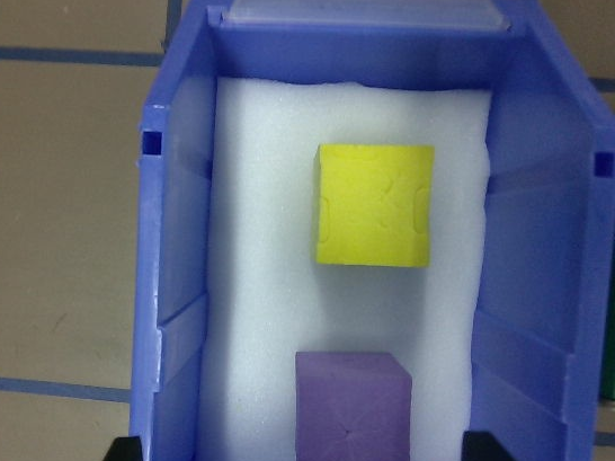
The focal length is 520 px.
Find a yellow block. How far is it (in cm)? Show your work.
Position in the image: (375, 205)
Opposite edges: (373, 265), (375, 144)
Span in pixels = √((375 − 373)² + (265 − 144)²) = 121 px
Physical span ≈ 6.2 cm
Depth = focal length × physical span ÷ span in pixels = 520 × 6.2 ÷ 121 = 26.6 cm
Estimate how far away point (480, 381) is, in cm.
31.4
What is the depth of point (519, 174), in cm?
28.4
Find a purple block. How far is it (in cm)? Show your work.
Position in the image: (354, 419)
Opposite edges: (296, 419), (409, 422)
Span in pixels = √((409 − 296)² + (422 − 419)²) = 113 px
Physical span ≈ 5.8 cm
Depth = focal length × physical span ÷ span in pixels = 520 × 5.8 ÷ 113 = 26.7 cm
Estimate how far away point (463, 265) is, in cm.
32.5
